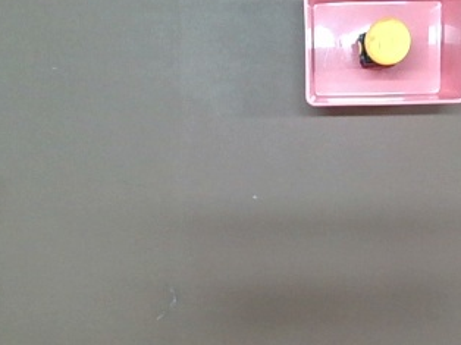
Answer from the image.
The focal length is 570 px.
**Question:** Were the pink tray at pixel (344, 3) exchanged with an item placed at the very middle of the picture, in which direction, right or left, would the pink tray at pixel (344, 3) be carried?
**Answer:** Left

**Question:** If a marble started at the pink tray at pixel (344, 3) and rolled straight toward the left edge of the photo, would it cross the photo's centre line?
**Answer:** Yes

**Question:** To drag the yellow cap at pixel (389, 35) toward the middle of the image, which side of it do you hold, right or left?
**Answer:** Left

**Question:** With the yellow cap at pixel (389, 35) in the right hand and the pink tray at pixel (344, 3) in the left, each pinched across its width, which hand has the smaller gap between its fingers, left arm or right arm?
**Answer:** Right arm

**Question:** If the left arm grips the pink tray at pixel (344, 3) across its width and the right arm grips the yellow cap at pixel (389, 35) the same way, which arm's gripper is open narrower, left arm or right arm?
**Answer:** Right arm

